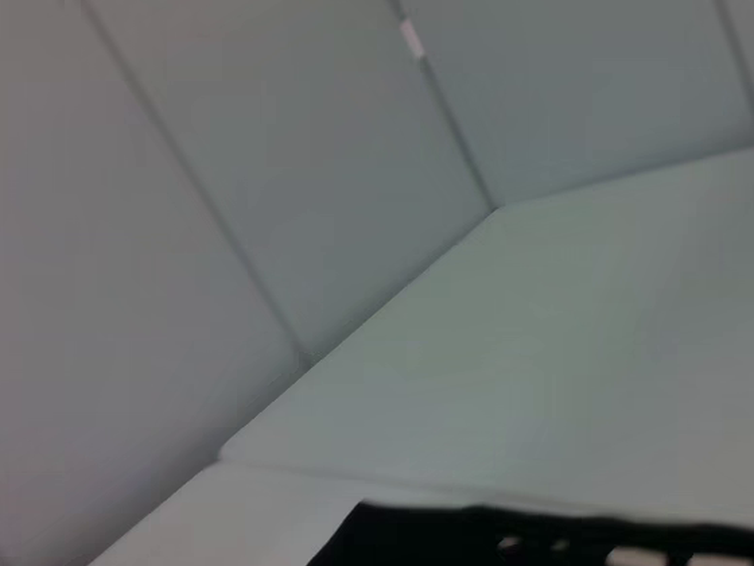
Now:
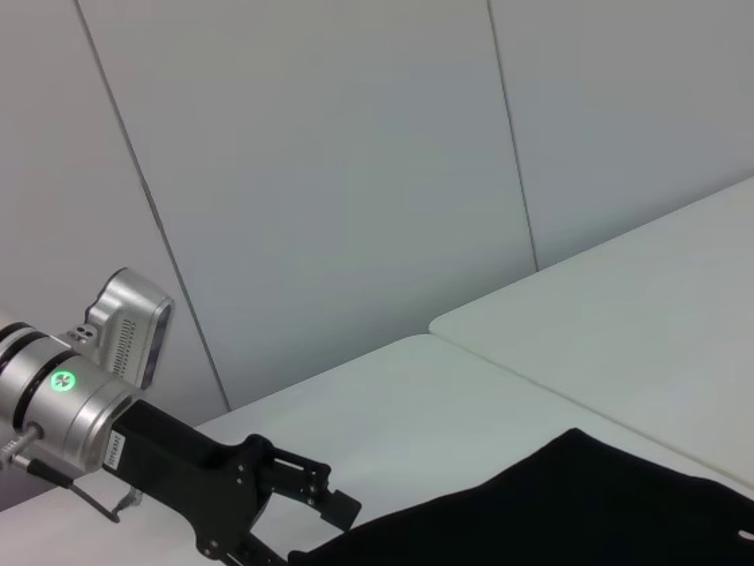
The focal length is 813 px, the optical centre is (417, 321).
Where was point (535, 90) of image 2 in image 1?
[251, 208]
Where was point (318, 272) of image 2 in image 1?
[88, 440]
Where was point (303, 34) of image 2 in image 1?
[0, 218]
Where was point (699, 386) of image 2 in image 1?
[458, 424]
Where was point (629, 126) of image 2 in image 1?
[349, 215]
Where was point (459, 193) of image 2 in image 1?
[210, 319]
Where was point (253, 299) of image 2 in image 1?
[25, 489]
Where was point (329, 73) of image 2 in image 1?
[38, 247]
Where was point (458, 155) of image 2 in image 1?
[197, 285]
